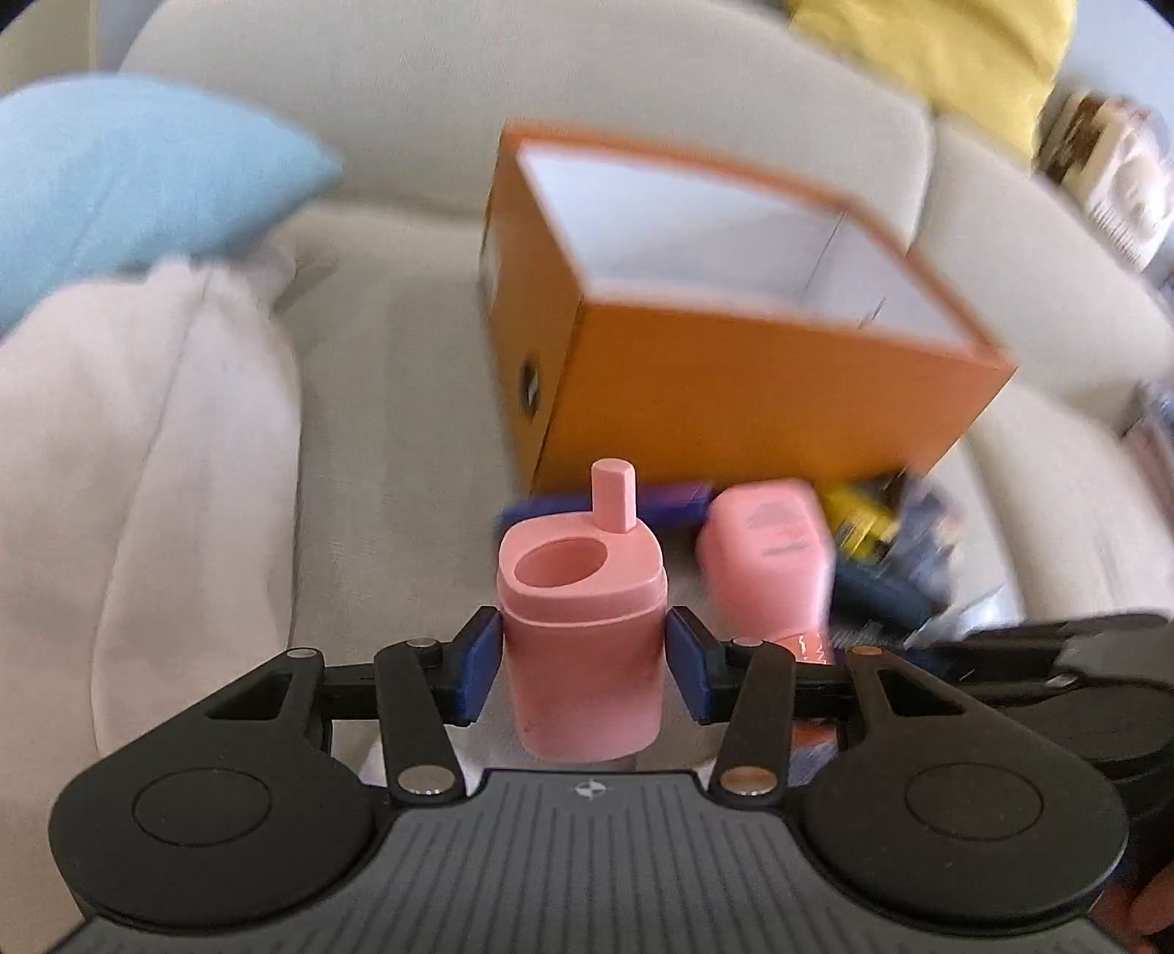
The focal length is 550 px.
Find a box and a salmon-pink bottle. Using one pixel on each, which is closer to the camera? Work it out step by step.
Box: pixel (719, 323), depth ≈ 17.4 cm
Salmon-pink bottle: pixel (564, 697), depth ≈ 12.8 cm
Compare the depths: 12.8 < 17.4
Answer: salmon-pink bottle
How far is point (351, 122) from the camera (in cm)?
37.6
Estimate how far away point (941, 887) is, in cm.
3.7
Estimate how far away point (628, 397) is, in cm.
19.5
